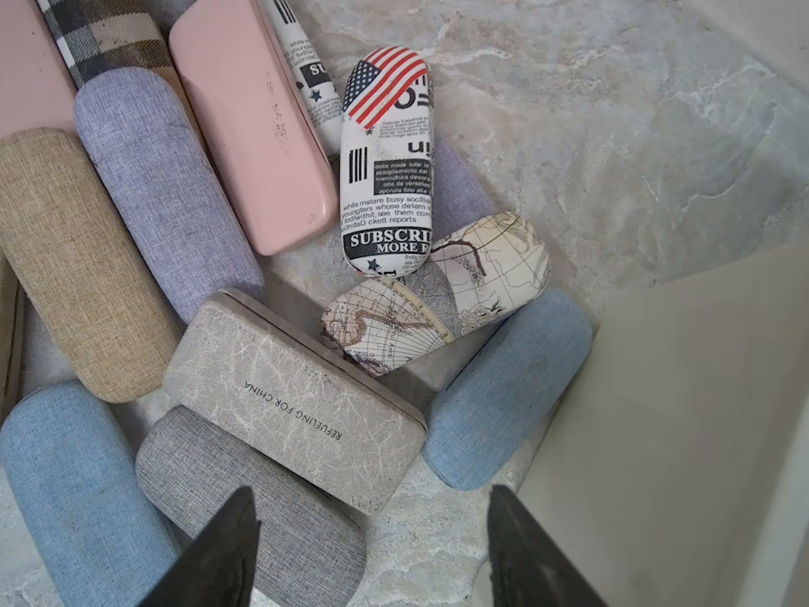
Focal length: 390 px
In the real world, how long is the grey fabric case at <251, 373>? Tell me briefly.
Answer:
The longest side of the grey fabric case at <251, 373> is approximately 157 mm.
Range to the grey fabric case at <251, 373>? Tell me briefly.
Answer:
The depth of the grey fabric case at <251, 373> is 234 mm.
